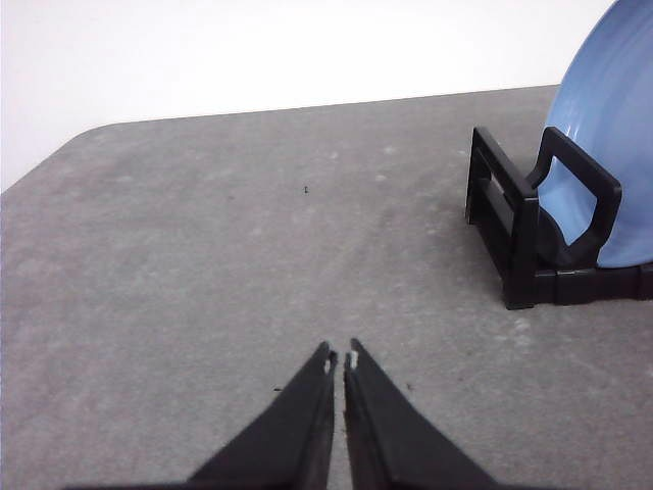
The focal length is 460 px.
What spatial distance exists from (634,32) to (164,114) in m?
0.615

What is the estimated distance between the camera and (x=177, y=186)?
1.672 ft

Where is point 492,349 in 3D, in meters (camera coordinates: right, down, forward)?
(0.090, 0.062, 0.273)

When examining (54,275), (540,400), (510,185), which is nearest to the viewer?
(540,400)

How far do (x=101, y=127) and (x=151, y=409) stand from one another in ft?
1.981

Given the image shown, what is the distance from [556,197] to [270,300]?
0.234 m

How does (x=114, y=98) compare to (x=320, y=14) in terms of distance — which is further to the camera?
(x=114, y=98)

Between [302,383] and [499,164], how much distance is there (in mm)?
250

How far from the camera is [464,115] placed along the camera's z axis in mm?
613

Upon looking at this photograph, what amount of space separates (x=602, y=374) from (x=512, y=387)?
5.0cm

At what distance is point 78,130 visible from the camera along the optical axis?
0.726 metres

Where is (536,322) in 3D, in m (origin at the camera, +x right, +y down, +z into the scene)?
(0.122, 0.049, 0.289)

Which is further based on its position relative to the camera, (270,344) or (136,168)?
(136,168)

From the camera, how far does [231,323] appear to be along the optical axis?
314 millimetres

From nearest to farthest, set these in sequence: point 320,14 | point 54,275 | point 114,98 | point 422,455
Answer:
1. point 422,455
2. point 54,275
3. point 320,14
4. point 114,98

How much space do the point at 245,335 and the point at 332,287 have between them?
71 mm

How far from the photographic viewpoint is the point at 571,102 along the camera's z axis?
373 mm

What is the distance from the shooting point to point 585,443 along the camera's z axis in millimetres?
219

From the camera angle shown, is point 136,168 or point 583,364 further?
point 136,168

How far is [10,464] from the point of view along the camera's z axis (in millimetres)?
237

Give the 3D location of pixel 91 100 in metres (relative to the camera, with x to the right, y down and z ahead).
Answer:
(-0.374, -0.216, 0.702)

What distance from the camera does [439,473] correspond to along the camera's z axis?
0.070m

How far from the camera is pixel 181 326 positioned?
1.038ft
